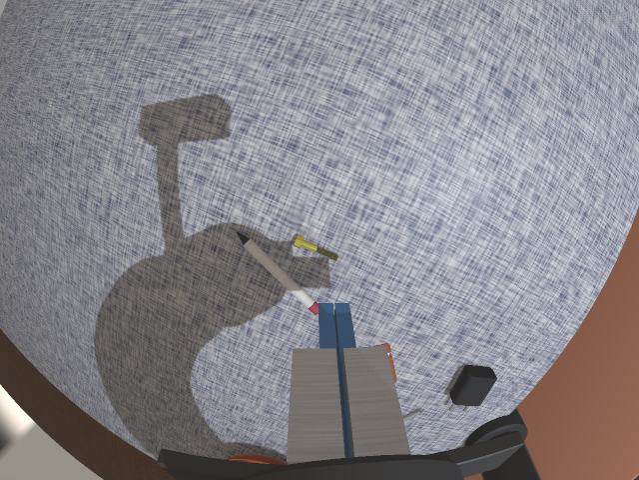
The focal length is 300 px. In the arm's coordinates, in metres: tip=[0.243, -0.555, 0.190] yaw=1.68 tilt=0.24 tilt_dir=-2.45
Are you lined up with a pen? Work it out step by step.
Pen: at (279, 274)
Going straight down, the gripper lands at: (341, 250)
Error right in the image ≈ -0.053 m
Error up in the image ≈ -0.020 m
Image right, in the arm's axes = (cos(yaw), sin(yaw)) = (cos(1.68), sin(1.68)) = (-0.109, 0.994)
Image up, in the arm's axes = (-sin(yaw), cos(yaw)) = (-0.994, -0.109)
Move = error right · image right + error up · image up = -0.053 · (-0.109, 0.994) + (-0.020) · (-0.994, -0.109) = (0.026, -0.051) m
Goal = tip + move = (0.243, -0.555) + (0.026, -0.051) = (0.269, -0.606) m
Length of the move = √(0.026² + (-0.051)²) = 0.057 m
Lined up (within 0.02 m)? 0.057 ≥ 0.02, so no
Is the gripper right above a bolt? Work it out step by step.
Bolt: at (314, 248)
Going straight down, the gripper lands at: (341, 250)
Error right in the image ≈ -0.023 m
Error up in the image ≈ 0.004 m
Image right, in the arm's axes = (cos(yaw), sin(yaw)) = (cos(1.68), sin(1.68)) = (-0.109, 0.994)
Image up, in the arm's axes = (-sin(yaw), cos(yaw)) = (-0.994, -0.109)
Move = error right · image right + error up · image up = -0.023 · (-0.109, 0.994) + 0.004 · (-0.994, -0.109) = (-0.001, -0.023) m
Goal = tip + move = (0.243, -0.555) + (-0.001, -0.023) = (0.242, -0.578) m
Length of the move = √((-0.001)² + (-0.023)²) = 0.023 m
Lined up (within 0.02 m)? 0.023 ≥ 0.02, so no
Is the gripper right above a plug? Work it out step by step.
Plug: at (472, 386)
Going straight down, the gripper lands at: (341, 250)
Error right in the image ≈ 0.140 m
Error up in the image ≈ -0.133 m
Image right, in the arm's axes = (cos(yaw), sin(yaw)) = (cos(1.68), sin(1.68)) = (-0.109, 0.994)
Image up, in the arm's axes = (-sin(yaw), cos(yaw)) = (-0.994, -0.109)
Move = error right · image right + error up · image up = 0.140 · (-0.109, 0.994) + (-0.133) · (-0.994, -0.109) = (0.117, 0.154) m
Goal = tip + move = (0.243, -0.555) + (0.117, 0.154) = (0.360, -0.401) m
Length of the move = √(0.117² + 0.154²) = 0.193 m
Lined up (within 0.02 m)? 0.193 ≥ 0.02, so no
